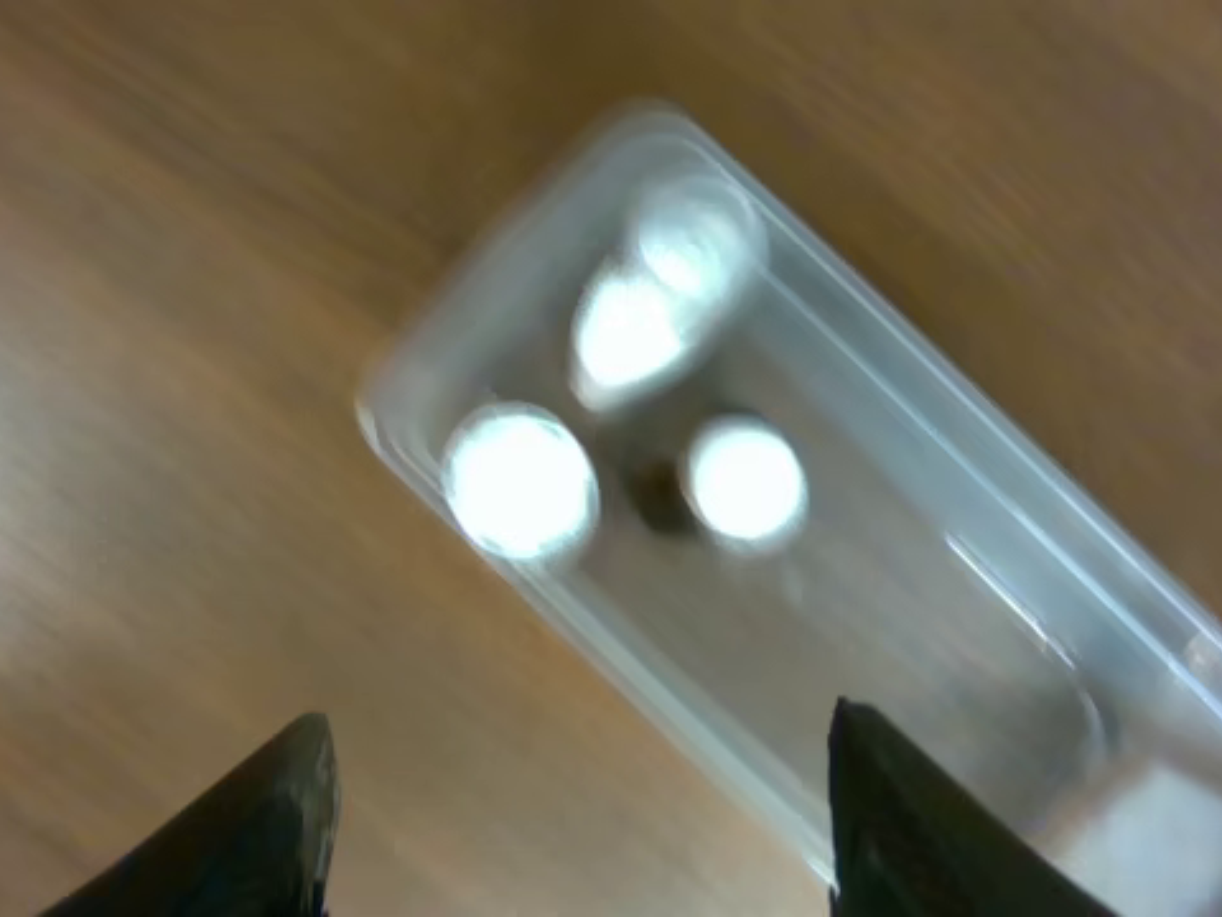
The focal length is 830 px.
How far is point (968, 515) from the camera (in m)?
0.338
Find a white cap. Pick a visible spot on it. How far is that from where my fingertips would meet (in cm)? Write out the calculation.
Where the fingertips would meet: at (548, 759), depth ≈ 9.5 cm
White cap: at (520, 480), depth ≈ 19.8 cm
Ahead = object depth − fingertip depth = 19.8 − 9.5 = 10.3 cm
Right of the fingertips ≈ -0.7 cm
Down from the fingertips ≈ -2.9 cm
Straight-line distance = √(ahead² + right² + down²) = √(10.3² + (-0.7)² + (-2.9)²) = 10.7 cm
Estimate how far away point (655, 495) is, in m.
0.338
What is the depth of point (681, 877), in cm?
33.5
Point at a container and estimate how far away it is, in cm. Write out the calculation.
Pixel: (961, 602)
Edge pixels: (720, 784), (1039, 451)
Size in pixels = √((1039 − 720)² + (784 − 451)²) = 461 px
True size ≈ 19.0 cm
Distance from the camera = focal length × true size / size in pixels = 830 × 19.0 / 461 = 34.2 cm
